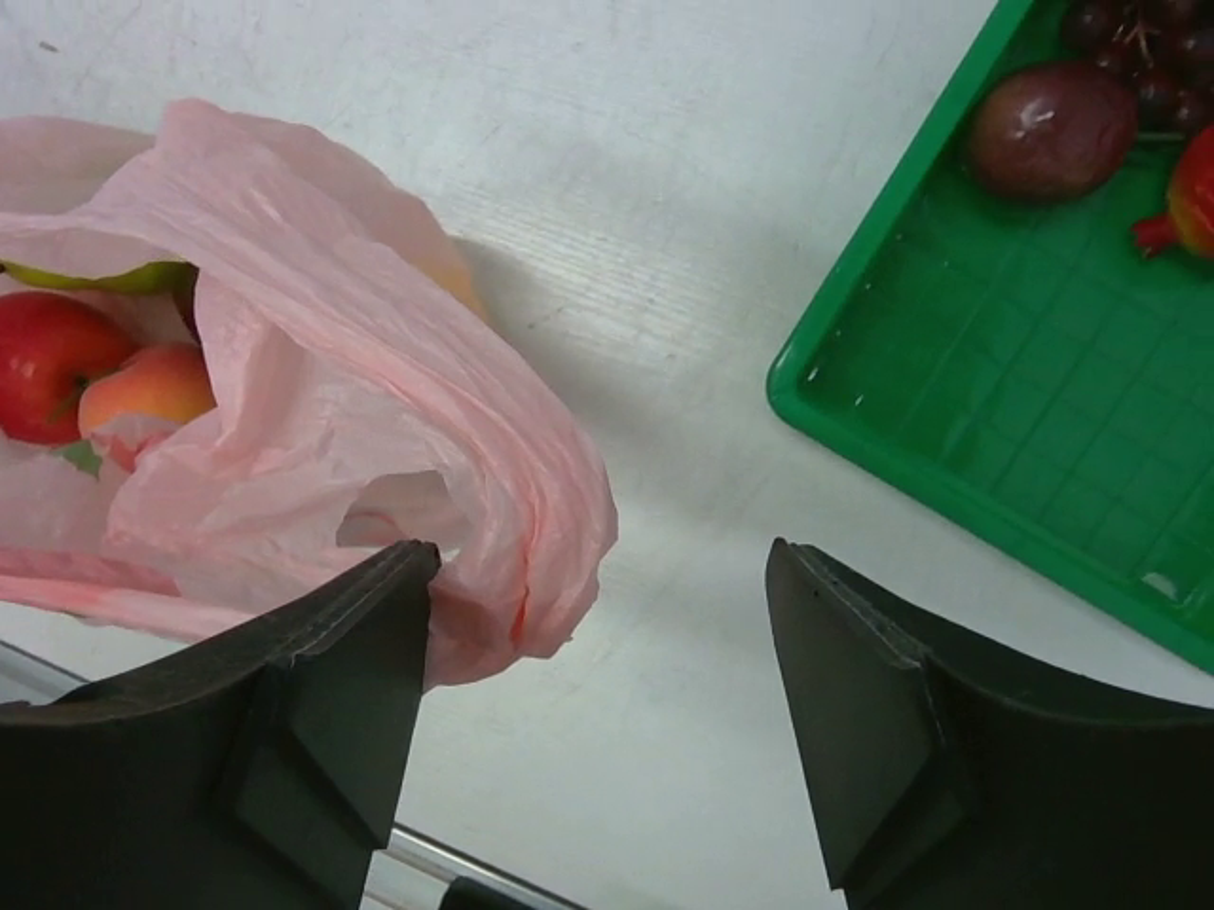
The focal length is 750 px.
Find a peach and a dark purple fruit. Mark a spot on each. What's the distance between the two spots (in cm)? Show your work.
Peach: pixel (143, 393), depth ≈ 32.2 cm
Dark purple fruit: pixel (1042, 129), depth ≈ 29.7 cm
Difference across the image ≈ 39.1 cm
Depth difference = 32.2 - 29.7 = 2.5 cm
Total distance = sqrt(difference across the image^2 + depth difference^2) = sqrt(39.1^2 + 2.5^2) = 39.2 cm
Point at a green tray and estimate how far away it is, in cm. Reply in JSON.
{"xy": [987, 446], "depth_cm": 36.1}
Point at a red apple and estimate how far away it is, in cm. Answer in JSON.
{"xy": [55, 361], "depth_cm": 33.0}
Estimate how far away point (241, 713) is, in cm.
7.2
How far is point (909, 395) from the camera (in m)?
0.364
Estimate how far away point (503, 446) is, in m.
0.155
